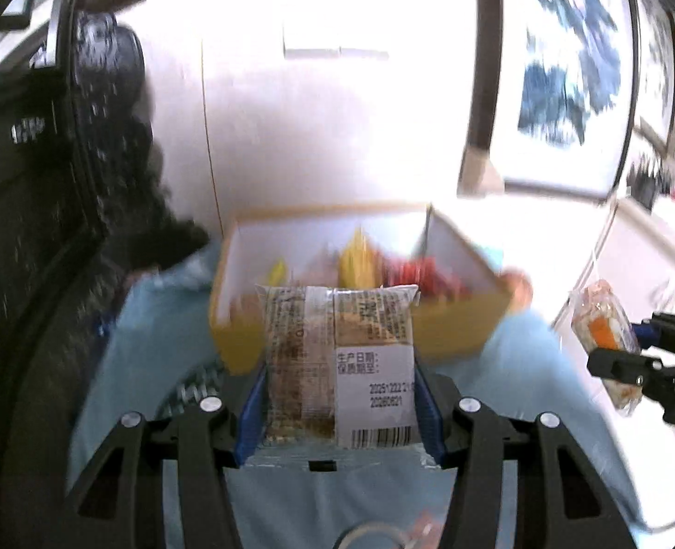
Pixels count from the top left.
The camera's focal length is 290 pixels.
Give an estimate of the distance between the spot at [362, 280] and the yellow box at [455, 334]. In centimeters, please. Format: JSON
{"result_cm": 12.5}
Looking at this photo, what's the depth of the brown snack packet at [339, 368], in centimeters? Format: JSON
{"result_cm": 9.2}
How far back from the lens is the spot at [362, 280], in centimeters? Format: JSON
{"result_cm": 31.9}
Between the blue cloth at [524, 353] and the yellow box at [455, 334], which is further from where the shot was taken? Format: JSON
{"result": "blue cloth"}
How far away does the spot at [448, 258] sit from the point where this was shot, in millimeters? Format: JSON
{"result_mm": 422}
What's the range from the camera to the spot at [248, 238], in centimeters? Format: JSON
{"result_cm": 42.9}
